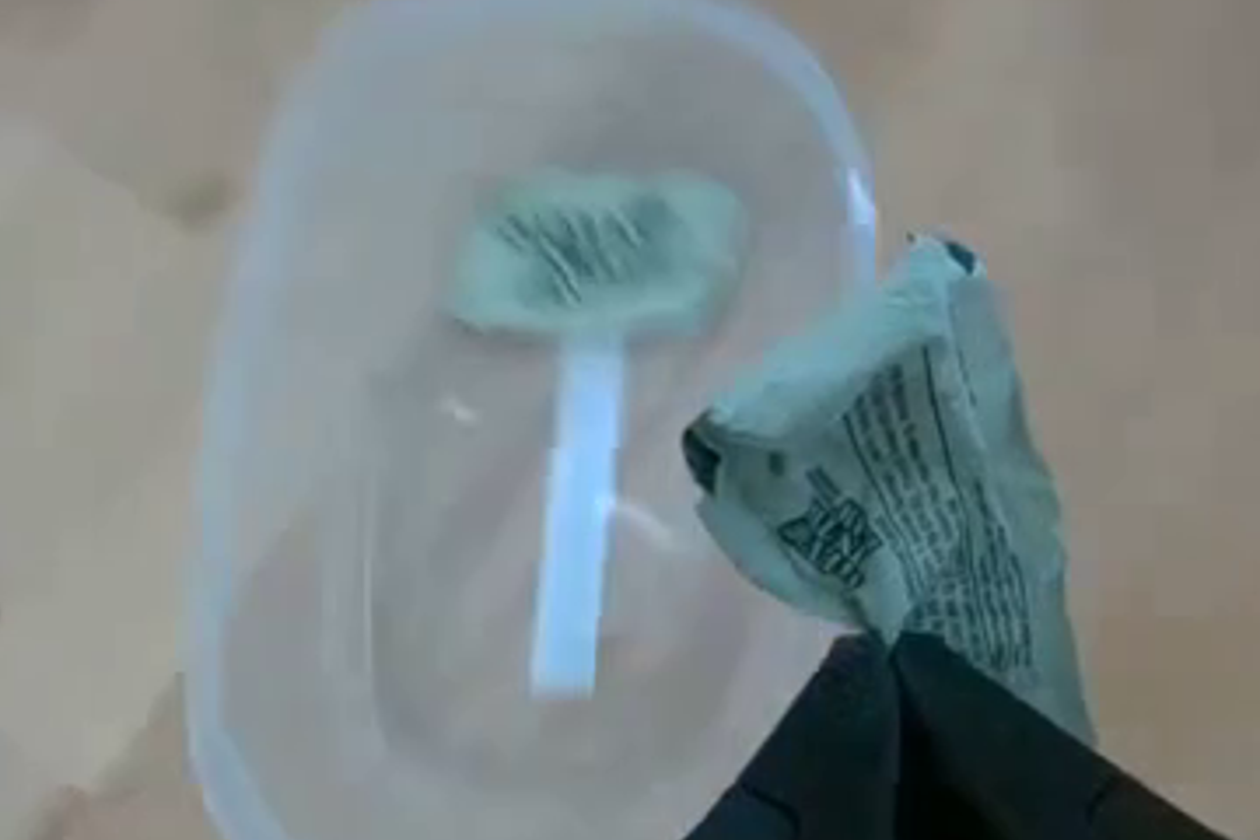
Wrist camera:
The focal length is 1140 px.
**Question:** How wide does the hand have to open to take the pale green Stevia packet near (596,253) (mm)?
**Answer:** Something like 31 millimetres.

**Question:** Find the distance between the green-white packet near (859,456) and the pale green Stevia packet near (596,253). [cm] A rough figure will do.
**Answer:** Around 12 centimetres, point to point.

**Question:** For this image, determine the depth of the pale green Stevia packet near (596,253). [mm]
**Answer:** Depth: 214 millimetres.

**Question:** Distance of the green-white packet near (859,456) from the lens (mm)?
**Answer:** Depth: 108 millimetres.

